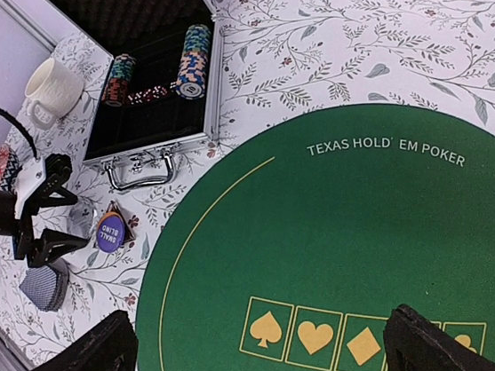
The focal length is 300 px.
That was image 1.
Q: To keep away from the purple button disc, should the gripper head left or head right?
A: Right.
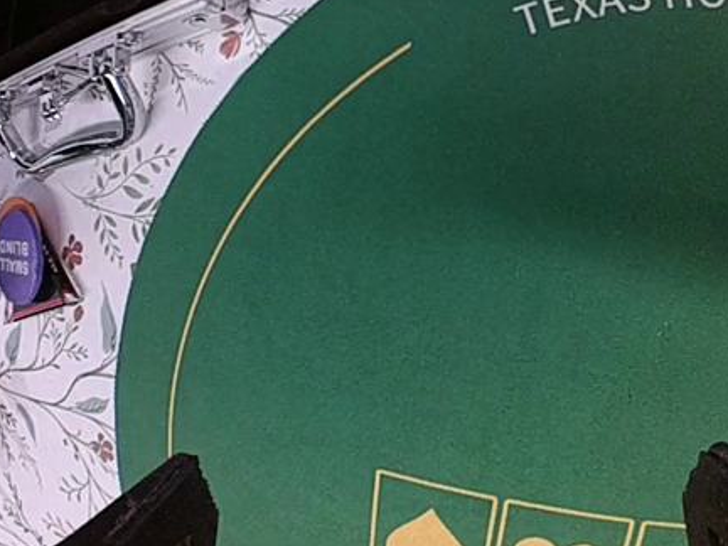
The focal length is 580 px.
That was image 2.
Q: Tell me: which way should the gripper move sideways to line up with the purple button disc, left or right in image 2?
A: Left.
